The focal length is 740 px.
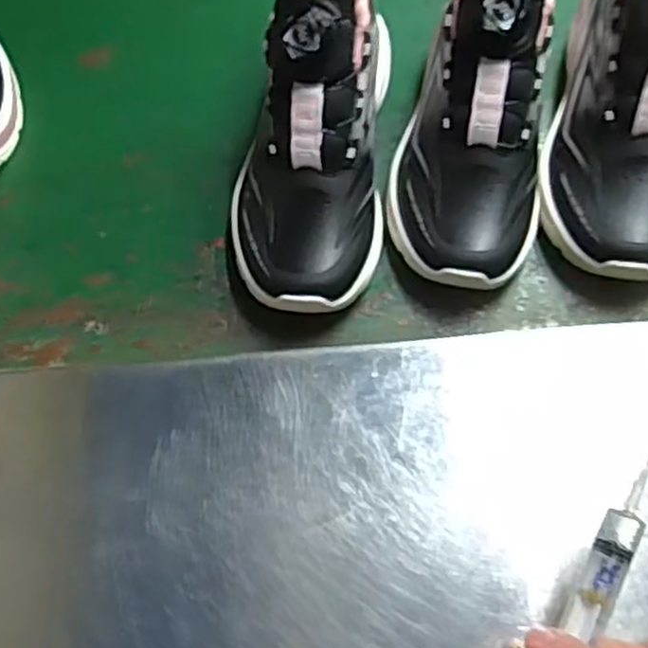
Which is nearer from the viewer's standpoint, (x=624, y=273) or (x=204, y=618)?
(x=204, y=618)

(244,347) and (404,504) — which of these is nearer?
(404,504)

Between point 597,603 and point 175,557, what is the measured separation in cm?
19.1

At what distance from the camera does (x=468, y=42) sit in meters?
0.40

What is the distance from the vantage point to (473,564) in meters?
0.35

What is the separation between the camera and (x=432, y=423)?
1.238 feet

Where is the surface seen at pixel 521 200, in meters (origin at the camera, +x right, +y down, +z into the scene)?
(0.113, -0.069, 0.421)

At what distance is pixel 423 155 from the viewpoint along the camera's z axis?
43.6cm

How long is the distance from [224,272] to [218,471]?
5.30 inches

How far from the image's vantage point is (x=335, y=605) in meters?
0.34

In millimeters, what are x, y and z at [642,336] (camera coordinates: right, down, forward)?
(172, 8, 395)

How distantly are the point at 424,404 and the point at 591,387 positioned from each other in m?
0.09

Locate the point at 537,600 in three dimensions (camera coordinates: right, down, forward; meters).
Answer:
(0.098, 0.127, 0.334)

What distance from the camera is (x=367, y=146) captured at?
1.373ft

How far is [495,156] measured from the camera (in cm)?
41.5

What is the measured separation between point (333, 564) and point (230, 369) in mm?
115

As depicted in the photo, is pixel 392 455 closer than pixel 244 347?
Yes

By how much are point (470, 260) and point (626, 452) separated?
0.13 metres

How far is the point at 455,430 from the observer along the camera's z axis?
376mm

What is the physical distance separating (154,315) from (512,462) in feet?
0.74

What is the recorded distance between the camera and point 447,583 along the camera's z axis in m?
0.34
